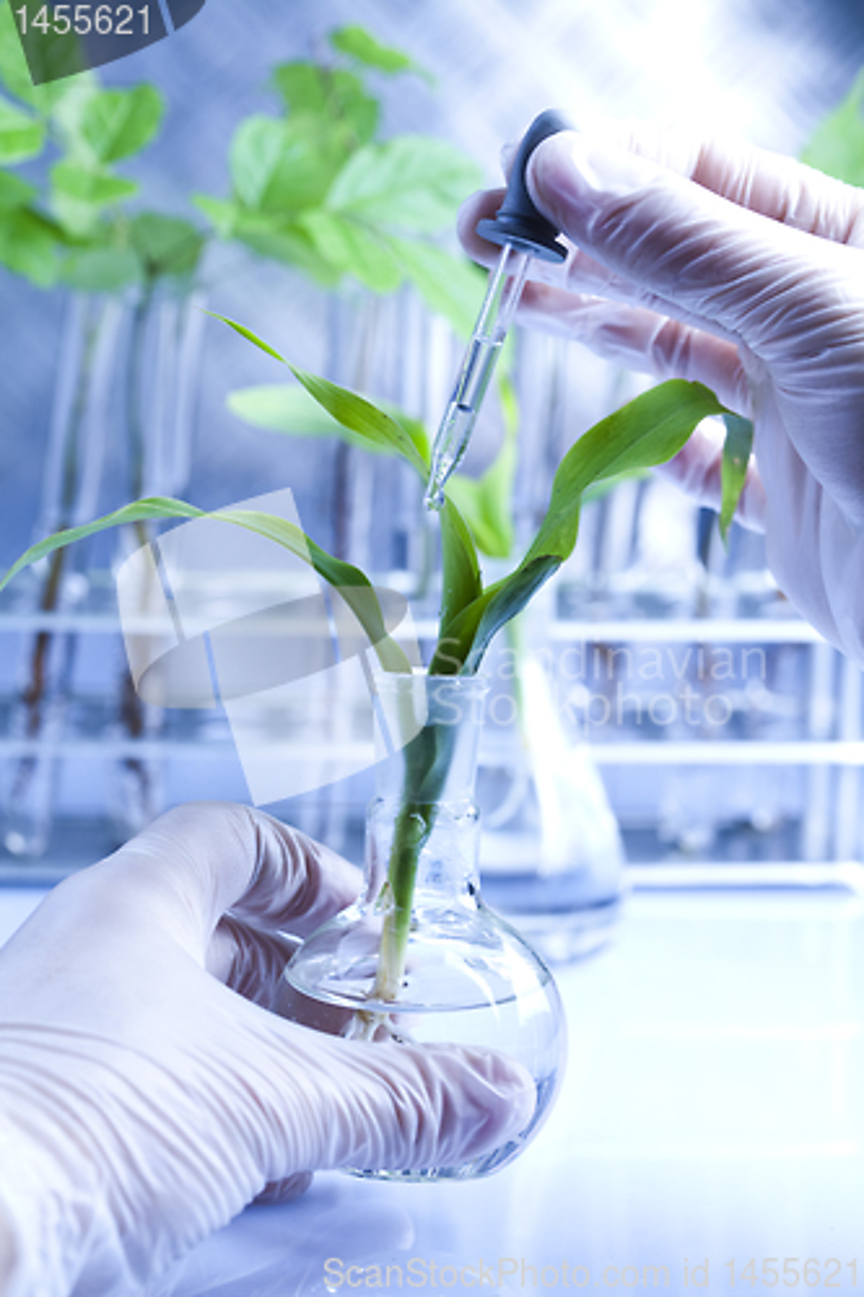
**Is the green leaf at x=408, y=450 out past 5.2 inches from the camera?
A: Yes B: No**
A

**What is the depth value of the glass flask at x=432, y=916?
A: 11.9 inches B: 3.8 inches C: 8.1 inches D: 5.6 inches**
A

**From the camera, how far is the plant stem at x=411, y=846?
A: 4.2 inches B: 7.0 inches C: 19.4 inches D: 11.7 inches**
D

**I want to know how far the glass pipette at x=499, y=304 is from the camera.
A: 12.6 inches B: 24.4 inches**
A

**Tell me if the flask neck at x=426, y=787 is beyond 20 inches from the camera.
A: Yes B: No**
B

